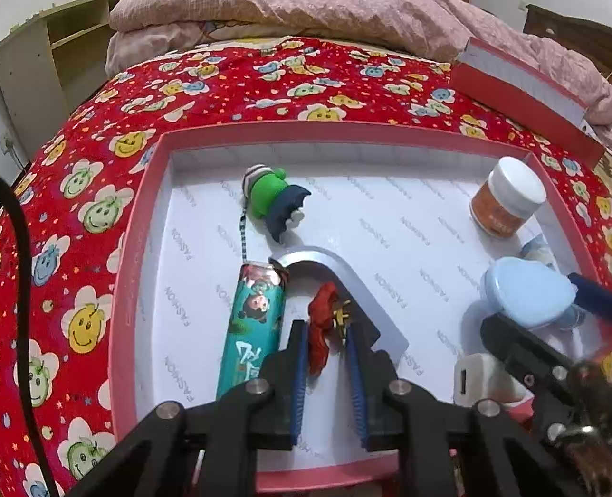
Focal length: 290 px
Between the small red knotted ornament @ (321,307) and the green figure keychain @ (269,198), which is nearer the lens? Format: JSON
Answer: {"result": "small red knotted ornament"}
Between point (536,372) and point (313,364), which is nearer the lens? Format: JSON
Answer: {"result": "point (536,372)"}
Between point (150,332) and point (453,48), which is nearer the lens? Format: JSON
Answer: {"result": "point (150,332)"}
Between point (208,124) and the teal cartoon tube @ (253,326), which is nearer the lens? Format: JSON
Answer: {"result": "teal cartoon tube @ (253,326)"}
Between point (88,245) and point (447,183), which is nearer the lens? Format: JSON
Answer: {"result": "point (88,245)"}
how far away is the shallow pink-rimmed box @ (146,217) from the camera in this shot
Report lengths in m. Format: JSON
Answer: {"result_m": 0.133}
In three-dimensional space, how far apart are point (313,364) and point (447,183), in m? Format: JSON
Answer: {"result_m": 0.158}
How far from the green figure keychain @ (269,198) is the small red knotted ornament @ (321,307), in m? Format: JSON
Answer: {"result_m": 0.062}
